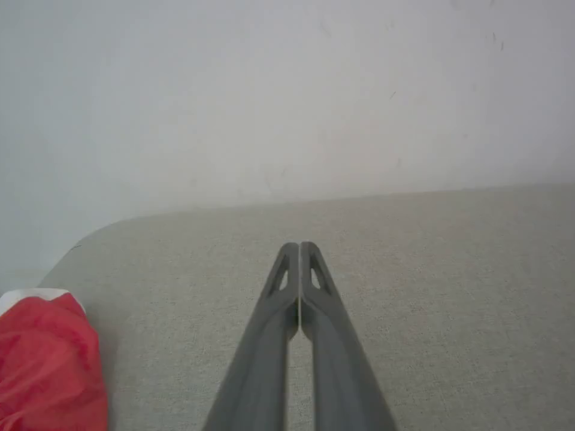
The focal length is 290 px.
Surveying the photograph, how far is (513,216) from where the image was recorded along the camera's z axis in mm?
347

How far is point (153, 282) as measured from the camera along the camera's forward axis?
334 mm

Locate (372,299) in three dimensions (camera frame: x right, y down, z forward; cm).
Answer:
(7.8, 7.7, 26.7)

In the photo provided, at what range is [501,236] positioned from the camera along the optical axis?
31.8 centimetres

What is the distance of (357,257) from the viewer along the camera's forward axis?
1.042 feet

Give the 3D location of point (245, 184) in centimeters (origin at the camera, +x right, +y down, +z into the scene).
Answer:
(-8.2, -6.1, 59.2)

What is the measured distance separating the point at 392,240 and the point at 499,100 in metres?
0.388

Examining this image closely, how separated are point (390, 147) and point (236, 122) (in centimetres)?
28.8

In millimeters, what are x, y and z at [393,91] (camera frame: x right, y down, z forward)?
(181, -212, 487)

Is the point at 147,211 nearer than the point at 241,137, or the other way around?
the point at 241,137

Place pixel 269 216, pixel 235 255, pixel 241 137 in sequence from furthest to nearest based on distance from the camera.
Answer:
pixel 241 137 > pixel 269 216 > pixel 235 255

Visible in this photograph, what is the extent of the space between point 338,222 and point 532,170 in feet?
1.656

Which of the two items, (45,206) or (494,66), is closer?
(494,66)

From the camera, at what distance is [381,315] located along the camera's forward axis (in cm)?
25.2

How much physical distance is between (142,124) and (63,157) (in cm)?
17.0

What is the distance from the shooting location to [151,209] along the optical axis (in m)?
0.626

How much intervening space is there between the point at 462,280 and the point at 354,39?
1.252ft

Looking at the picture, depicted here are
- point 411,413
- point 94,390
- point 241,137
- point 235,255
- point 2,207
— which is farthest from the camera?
point 2,207

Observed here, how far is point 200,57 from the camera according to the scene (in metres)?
0.458

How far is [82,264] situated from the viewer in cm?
39.7

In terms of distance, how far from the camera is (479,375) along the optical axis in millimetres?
202

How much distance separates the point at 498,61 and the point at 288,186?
0.428 metres

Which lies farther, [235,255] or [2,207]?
[2,207]
